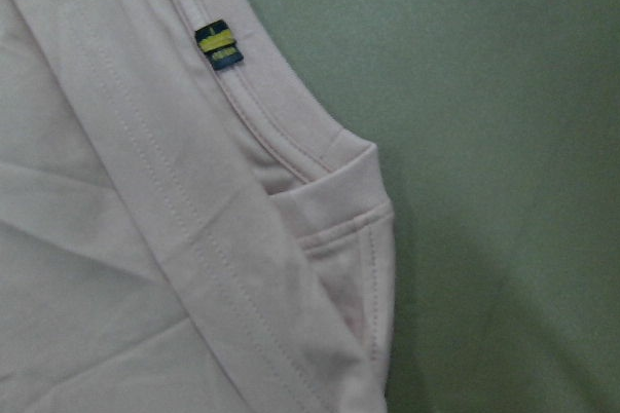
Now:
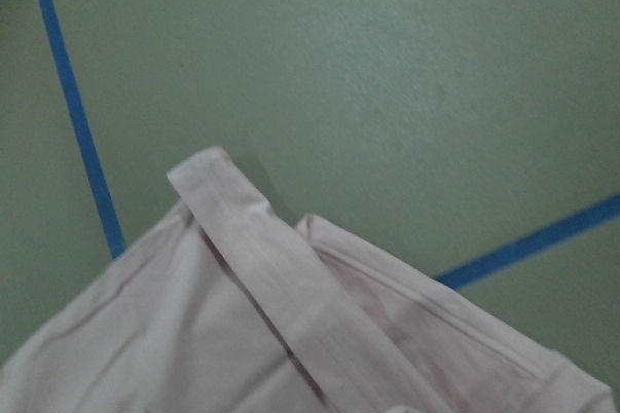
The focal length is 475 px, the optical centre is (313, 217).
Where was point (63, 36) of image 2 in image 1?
out of view
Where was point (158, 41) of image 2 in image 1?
out of view
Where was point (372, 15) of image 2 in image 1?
out of view
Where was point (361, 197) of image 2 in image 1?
out of view
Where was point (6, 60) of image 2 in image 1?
out of view
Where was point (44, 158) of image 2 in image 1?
out of view
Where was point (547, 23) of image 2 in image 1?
out of view
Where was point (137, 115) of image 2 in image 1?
out of view
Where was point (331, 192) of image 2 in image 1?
out of view
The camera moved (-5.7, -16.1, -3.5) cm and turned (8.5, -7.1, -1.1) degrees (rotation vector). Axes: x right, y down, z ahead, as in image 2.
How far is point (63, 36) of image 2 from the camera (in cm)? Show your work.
In image 1: out of view, so can't triangulate
Depth: about 31.5 cm
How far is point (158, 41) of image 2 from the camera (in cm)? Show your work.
In image 1: out of view, so can't triangulate
Depth: about 30.1 cm
